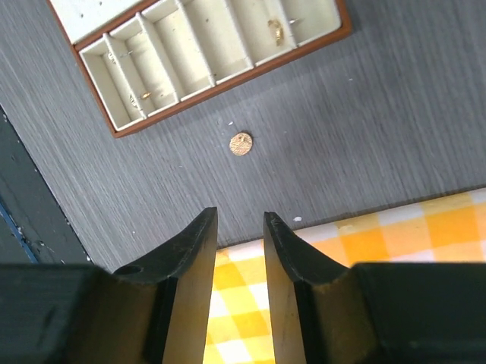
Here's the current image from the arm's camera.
To put the yellow checked cloth near x=380, y=250 dead centre, is aiming the camera a bit more to the left the correct fix? Answer in JSON.
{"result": "no"}

Which way should the yellow checked cloth near x=380, y=250 slide to reach the nearer side edge of the photo, left or right? Answer in JSON.
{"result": "right"}

